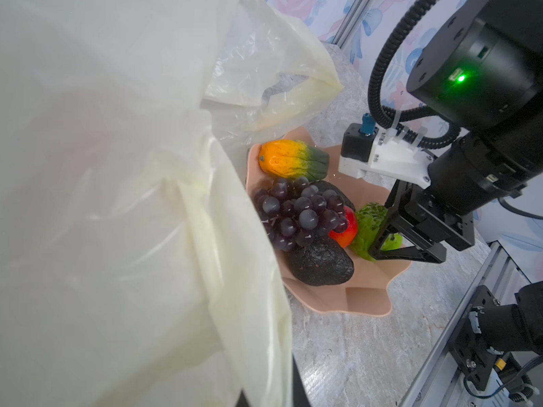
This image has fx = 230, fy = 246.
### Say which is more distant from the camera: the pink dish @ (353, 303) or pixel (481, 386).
pixel (481, 386)

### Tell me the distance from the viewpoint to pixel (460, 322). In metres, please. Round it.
0.38

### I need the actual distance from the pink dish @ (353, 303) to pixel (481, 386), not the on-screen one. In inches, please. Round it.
10

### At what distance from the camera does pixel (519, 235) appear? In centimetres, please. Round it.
55

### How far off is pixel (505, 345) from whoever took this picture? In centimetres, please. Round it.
34

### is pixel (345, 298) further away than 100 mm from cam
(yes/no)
yes

